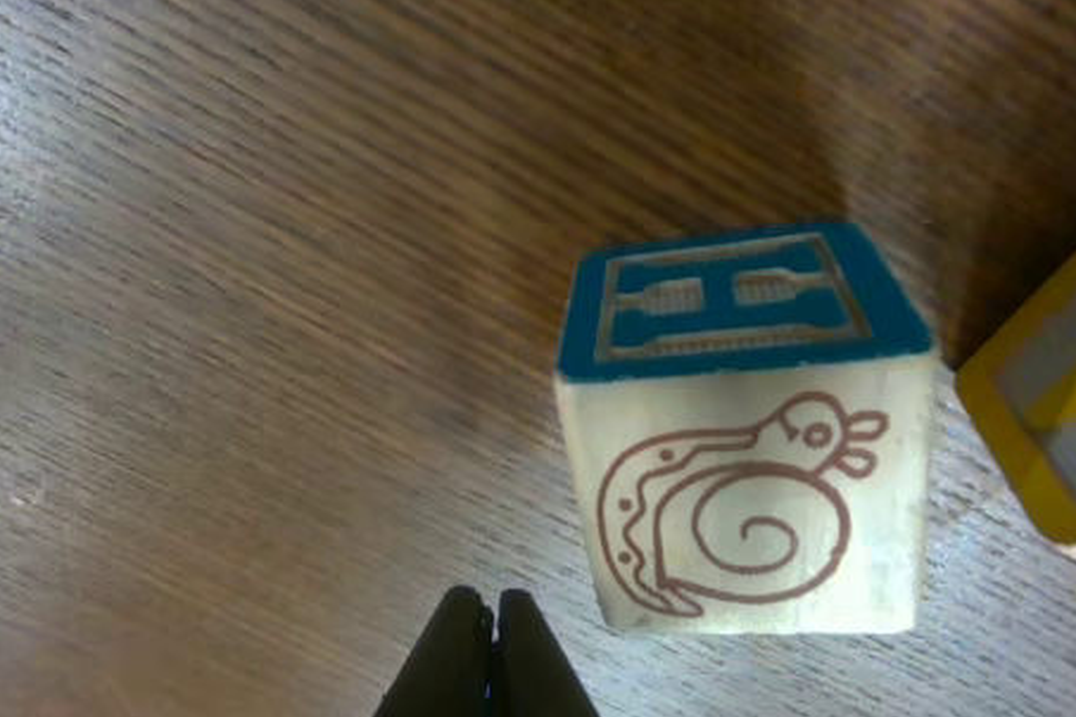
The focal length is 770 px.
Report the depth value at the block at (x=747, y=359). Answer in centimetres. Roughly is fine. 6 centimetres.
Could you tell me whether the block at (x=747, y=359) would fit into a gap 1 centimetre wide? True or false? False.
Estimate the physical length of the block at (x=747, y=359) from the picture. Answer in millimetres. 40 millimetres.
